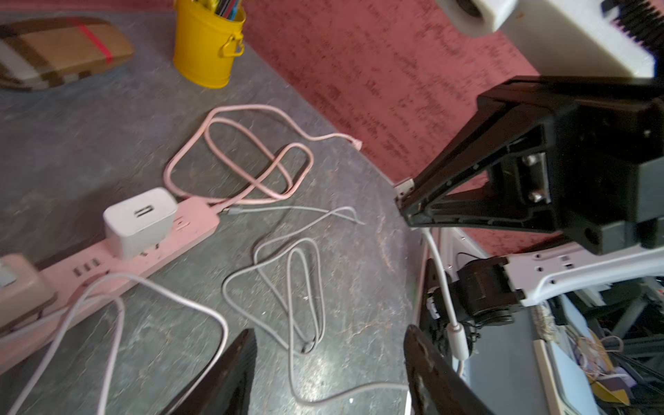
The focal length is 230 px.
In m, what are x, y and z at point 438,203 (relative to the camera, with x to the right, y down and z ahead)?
(0.069, -0.001, 0.149)

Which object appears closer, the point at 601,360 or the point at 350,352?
the point at 350,352

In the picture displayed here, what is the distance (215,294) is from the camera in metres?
0.267

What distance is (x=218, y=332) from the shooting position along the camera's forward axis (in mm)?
250

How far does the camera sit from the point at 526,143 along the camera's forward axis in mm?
111

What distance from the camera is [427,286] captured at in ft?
1.529

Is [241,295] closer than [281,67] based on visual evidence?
Yes

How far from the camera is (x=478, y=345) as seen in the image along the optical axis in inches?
18.36

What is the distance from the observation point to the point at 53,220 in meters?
0.225

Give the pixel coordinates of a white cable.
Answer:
(441, 276)

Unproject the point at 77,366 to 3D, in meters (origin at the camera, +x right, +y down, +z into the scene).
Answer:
(-0.204, 0.122, 0.188)

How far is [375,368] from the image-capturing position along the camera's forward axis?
326mm

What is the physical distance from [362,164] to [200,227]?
1.332ft

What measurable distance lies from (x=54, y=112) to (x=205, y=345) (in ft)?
1.004

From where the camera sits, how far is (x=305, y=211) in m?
0.402

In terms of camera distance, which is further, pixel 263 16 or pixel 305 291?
pixel 263 16

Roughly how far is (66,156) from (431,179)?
37.0 cm

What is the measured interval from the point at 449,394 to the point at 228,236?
297mm
